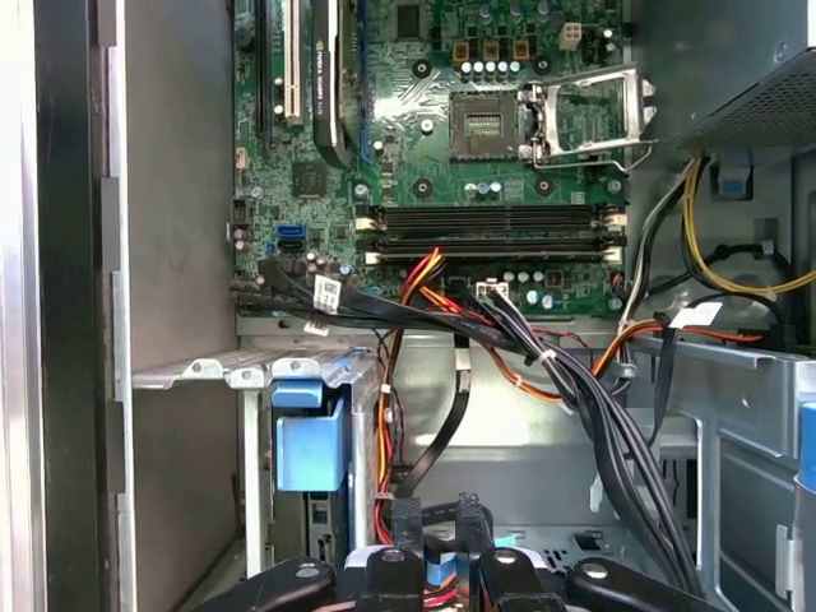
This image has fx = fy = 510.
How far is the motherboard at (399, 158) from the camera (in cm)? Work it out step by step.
True size ≈ 23.7 cm
Edge pixels: (235, 158), (624, 158)
Size in pixels = 624 - 235 = 389 px
Distance = focal length · true size / size in pixels = 510 · 23.7 / 389 = 31.1 cm
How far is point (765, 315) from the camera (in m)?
0.305
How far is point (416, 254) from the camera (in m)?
0.304
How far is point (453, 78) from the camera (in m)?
0.313
